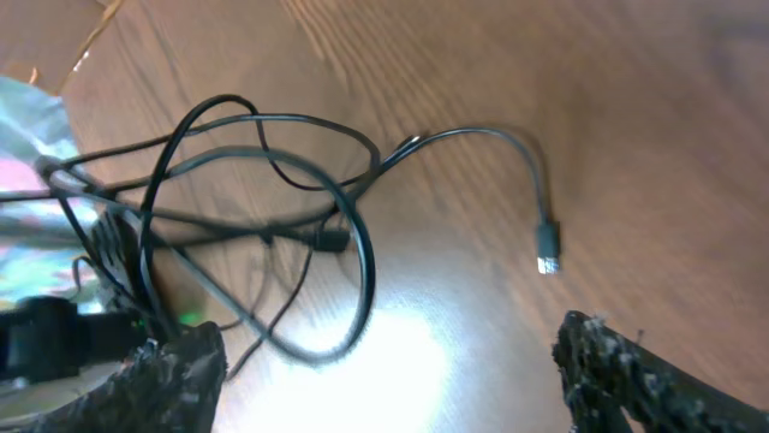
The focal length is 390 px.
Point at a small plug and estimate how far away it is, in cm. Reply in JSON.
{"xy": [548, 239], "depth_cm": 31.4}
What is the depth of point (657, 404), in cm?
6.0
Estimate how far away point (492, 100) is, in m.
0.357
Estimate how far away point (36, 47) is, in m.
0.691
